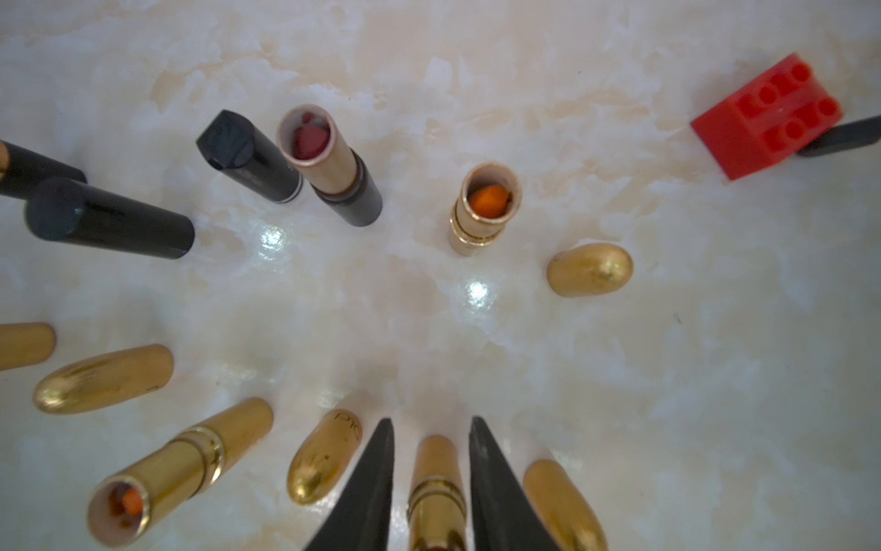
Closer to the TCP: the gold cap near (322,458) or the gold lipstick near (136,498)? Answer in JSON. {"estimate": "gold cap"}
